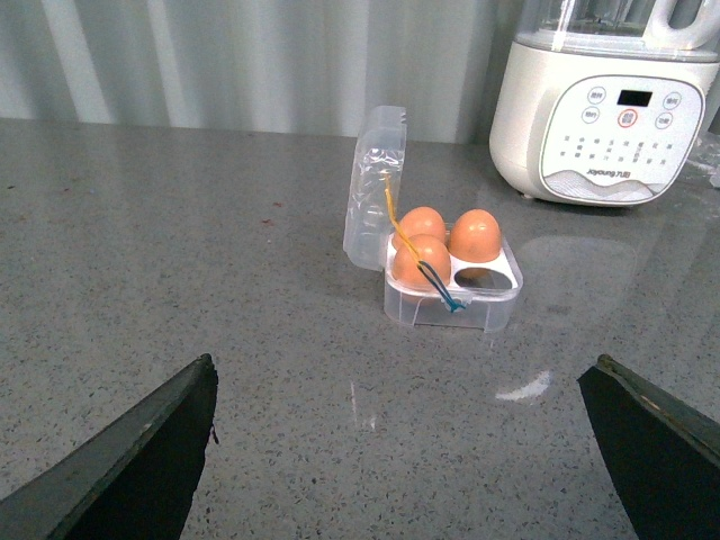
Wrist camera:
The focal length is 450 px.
Need the farther of the surface at (96, 254) and the surface at (362, 191) from the camera.
The surface at (96, 254).
Need the farther of the surface at (509, 81) and the surface at (111, 218) from the camera.
The surface at (509, 81).
Need the farther of the surface at (286, 386) and the surface at (613, 133) from the camera.
The surface at (613, 133).
dist the surface at (509, 81) to the surface at (96, 254) (millimeters)? Roughly is fine.
483 millimetres.
What is the distance between the camera and the surface at (567, 63) (millimeters)? Roughly is fine.
452 millimetres.
Find the real distance, not the image one, between the surface at (286, 386) and the surface at (567, 63). I need it in millimeters. Roughly is fine.
421 millimetres.
What's the straight distance from the surface at (362, 191) over to the surface at (111, 218) (millimeters)? Roughly is fine.
288 millimetres.
